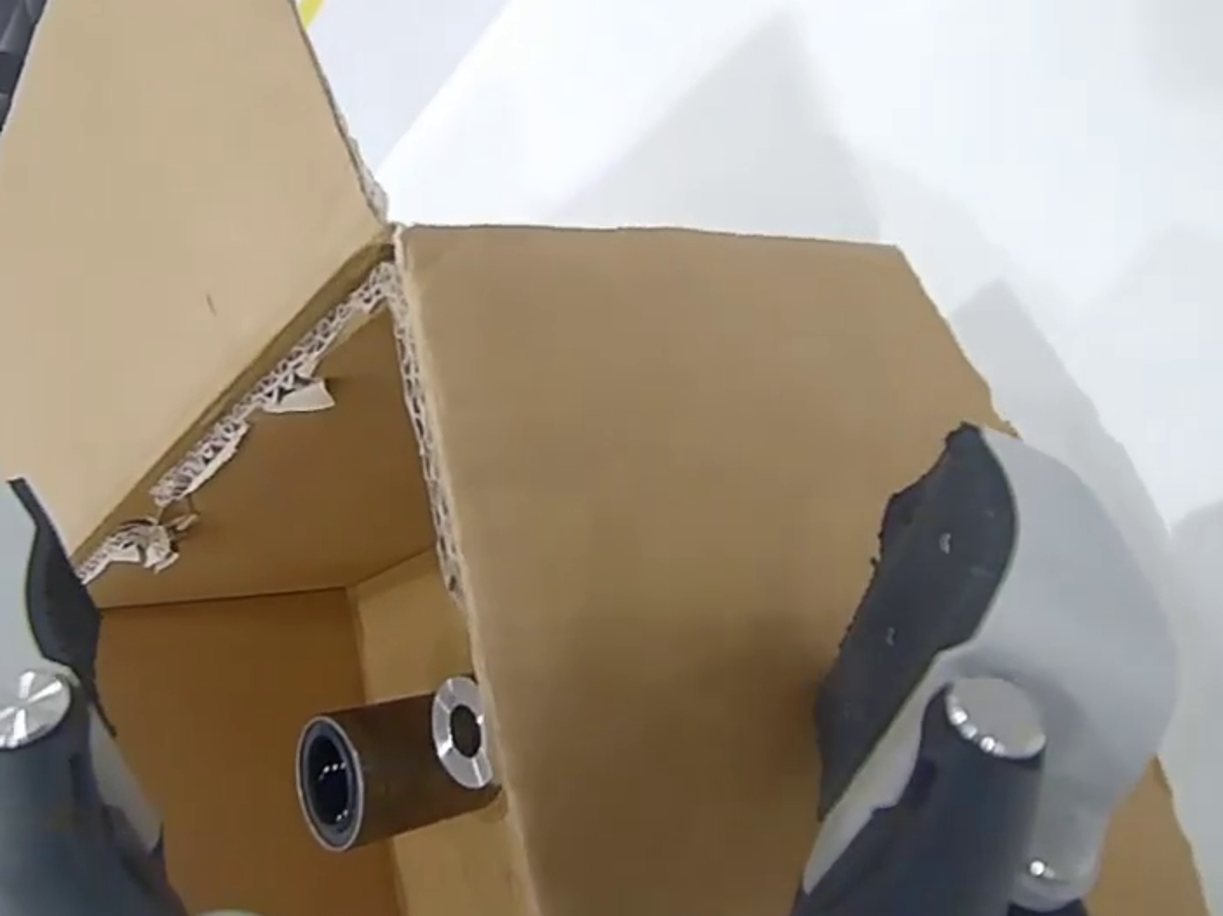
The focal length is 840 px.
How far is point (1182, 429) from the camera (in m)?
0.182
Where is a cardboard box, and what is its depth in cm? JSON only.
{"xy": [331, 460], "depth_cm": 24.2}
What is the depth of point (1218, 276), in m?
0.177
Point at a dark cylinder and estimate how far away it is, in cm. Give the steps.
Pixel: (394, 767)
Edges: (377, 703), (412, 829)
Apparent size = sqrt((412 - 377)^2 + (829 - 703)^2) = 131 px
Physical size: about 4.9 cm
Depth = focal length * physical size / apparent size = 840 * 4.9 / 131 = 31.4 cm
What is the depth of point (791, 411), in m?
0.159
